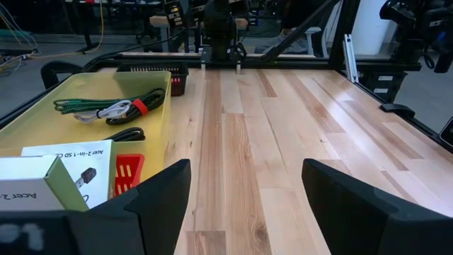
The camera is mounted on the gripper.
The yellow tray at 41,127 lies at roughly thirty-three centimetres from the camera.
The gap between the jaw tips and the red basket at 129,161 is about eighteen centimetres.
Centering the tool tip on the yellow tray calls for a sideways translation of twenty-nine centimetres left.
